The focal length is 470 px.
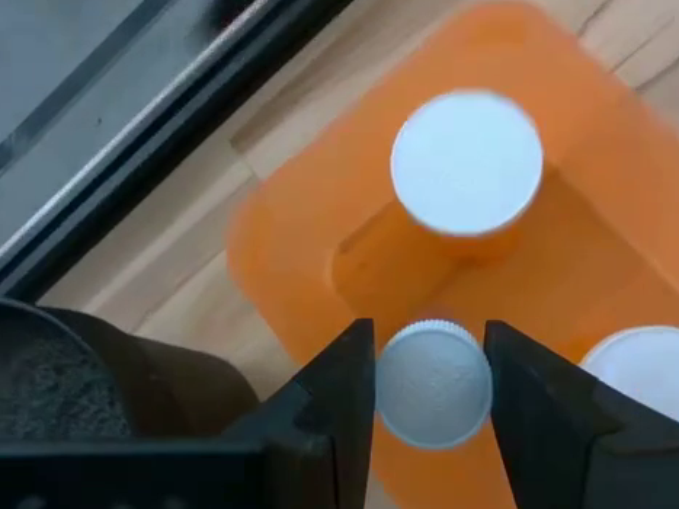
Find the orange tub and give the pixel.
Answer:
(282,269)

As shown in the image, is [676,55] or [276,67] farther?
[276,67]

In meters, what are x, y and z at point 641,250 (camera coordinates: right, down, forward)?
(0.120, -0.001, 0.174)

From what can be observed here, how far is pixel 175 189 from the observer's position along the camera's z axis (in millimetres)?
247

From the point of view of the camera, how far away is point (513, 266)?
18.9 cm

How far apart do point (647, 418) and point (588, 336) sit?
0.428ft

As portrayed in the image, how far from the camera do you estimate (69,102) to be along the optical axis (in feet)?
4.34

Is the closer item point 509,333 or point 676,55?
point 509,333

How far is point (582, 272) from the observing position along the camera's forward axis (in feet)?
0.59

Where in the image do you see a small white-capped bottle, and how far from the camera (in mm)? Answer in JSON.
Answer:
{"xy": [431, 384], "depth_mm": 97}

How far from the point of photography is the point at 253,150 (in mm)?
237

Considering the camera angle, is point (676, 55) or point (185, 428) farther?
point (676, 55)

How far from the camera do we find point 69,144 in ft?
4.27

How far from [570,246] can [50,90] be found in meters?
1.52

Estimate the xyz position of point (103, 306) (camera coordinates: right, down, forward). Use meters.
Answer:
(-0.118, 0.026, 0.249)

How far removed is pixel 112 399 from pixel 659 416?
0.13 m

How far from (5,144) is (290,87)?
1.45 meters

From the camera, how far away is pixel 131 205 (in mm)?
249

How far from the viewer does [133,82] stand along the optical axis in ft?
4.16
